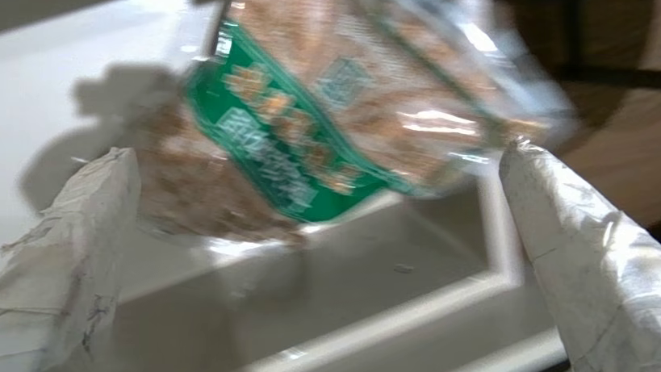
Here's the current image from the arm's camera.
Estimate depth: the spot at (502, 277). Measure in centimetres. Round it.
36cm
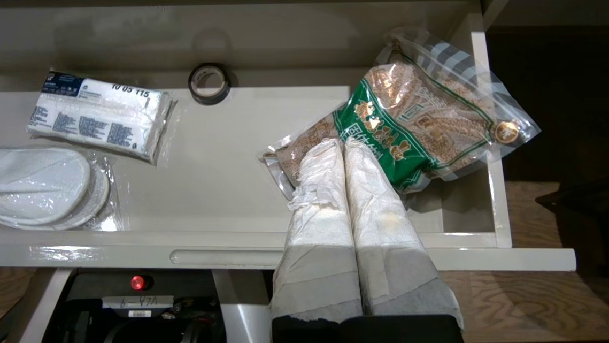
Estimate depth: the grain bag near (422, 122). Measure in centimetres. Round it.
37cm
